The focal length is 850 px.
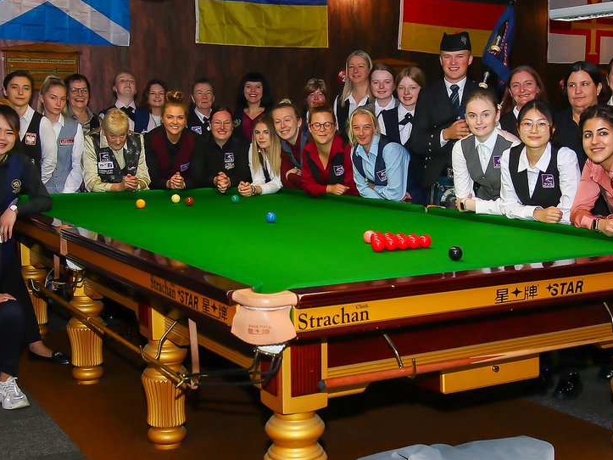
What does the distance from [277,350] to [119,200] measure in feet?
9.77

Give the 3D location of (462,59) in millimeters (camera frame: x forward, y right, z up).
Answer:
(5302, 981, 1070)

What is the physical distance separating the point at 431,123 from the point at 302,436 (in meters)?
3.19

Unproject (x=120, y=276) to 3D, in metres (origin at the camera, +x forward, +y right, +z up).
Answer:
(3.21, -0.68, -0.17)

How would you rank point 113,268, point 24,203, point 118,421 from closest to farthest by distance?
point 113,268 < point 118,421 < point 24,203

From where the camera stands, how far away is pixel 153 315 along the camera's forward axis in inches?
133

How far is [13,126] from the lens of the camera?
4678 millimetres

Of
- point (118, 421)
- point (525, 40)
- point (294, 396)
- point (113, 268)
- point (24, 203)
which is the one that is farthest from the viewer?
point (525, 40)

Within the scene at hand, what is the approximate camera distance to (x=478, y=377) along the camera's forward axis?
2858 millimetres

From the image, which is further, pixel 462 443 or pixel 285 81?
pixel 285 81

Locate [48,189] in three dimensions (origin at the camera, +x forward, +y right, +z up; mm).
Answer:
(5697, -1663, 262)

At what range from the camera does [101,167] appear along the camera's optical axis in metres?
5.66

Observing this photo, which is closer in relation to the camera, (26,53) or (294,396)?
(294,396)

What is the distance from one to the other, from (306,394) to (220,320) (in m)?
0.35

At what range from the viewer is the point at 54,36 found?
24.2ft

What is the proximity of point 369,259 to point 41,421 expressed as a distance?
1.90 m

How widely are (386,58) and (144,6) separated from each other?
263cm

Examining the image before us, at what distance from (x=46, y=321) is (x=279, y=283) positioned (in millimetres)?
3274

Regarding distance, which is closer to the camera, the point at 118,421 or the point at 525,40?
the point at 118,421

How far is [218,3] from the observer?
807cm

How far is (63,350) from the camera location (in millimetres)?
5212

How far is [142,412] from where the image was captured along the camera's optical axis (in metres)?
4.04

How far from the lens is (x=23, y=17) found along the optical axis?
723cm
